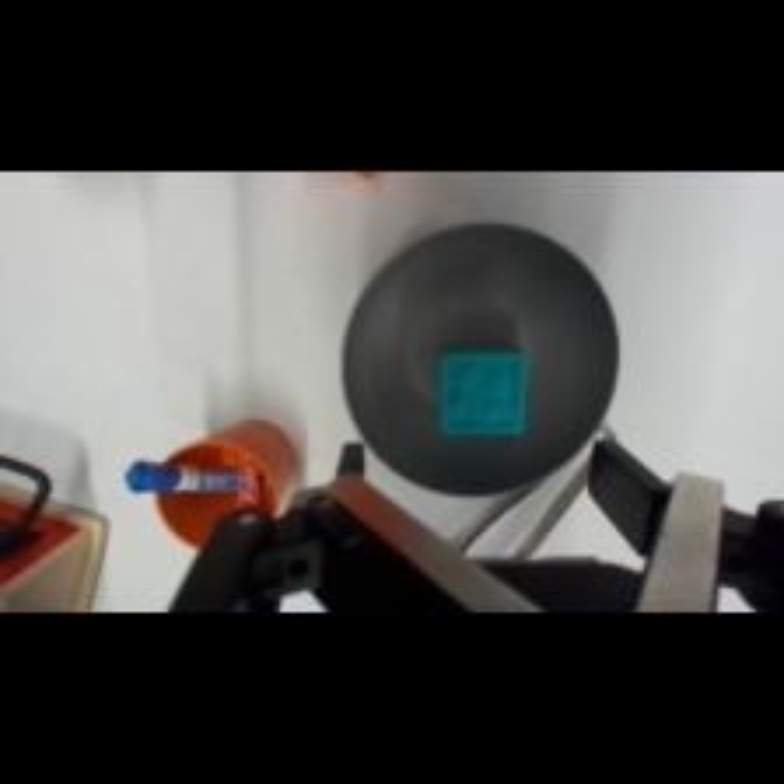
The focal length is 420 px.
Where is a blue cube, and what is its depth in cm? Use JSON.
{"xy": [477, 393], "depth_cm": 27.9}
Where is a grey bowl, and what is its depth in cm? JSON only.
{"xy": [390, 316], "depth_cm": 30.1}
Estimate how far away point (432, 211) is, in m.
0.302
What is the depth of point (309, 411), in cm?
33.5
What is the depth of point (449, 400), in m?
0.281
